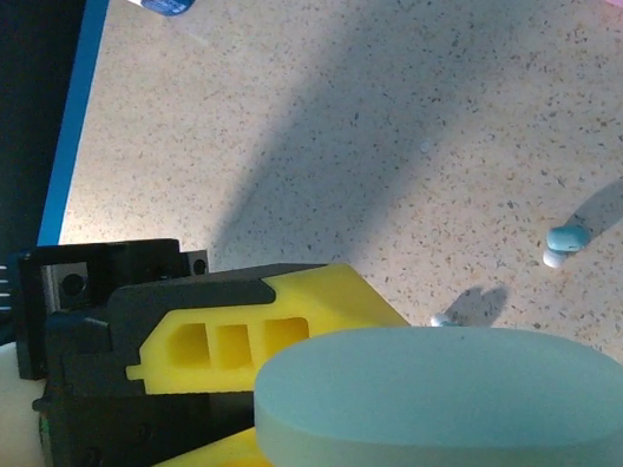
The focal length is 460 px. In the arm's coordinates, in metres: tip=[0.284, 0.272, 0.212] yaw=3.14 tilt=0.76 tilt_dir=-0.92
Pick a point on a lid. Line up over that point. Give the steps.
Lid: pixel (446, 412)
Going straight down, the gripper lands at: (553, 352)
Gap right in the image ≈ 0.025 m (as if seen from straight overhead; perspective puts the point's pixel left of the landing spot)
Gap up in the image ≈ 0.010 m (as if seen from straight overhead; perspective puts the point's pixel below the landing spot)
Image right, in the arm's axes = (cos(yaw), sin(yaw)) = (cos(3.14), sin(3.14)) = (-1.000, 0.002)
Image up, in the arm's axes = (-sin(yaw), cos(yaw)) = (-0.002, -1.000)
Move = gap right × image right + gap up × image up = 0.025 × (-1.000, 0.002) + 0.010 × (-0.002, -1.000) = (-0.025, -0.010) m
New position = tip + move = (0.284, 0.272) + (-0.025, -0.010) = (0.259, 0.262) m
Distance to move = √((-0.025)² + (-0.010)²) = 0.027 m
Lined up before the move (within 0.02 m)? 0.027 ≥ 0.02, so no
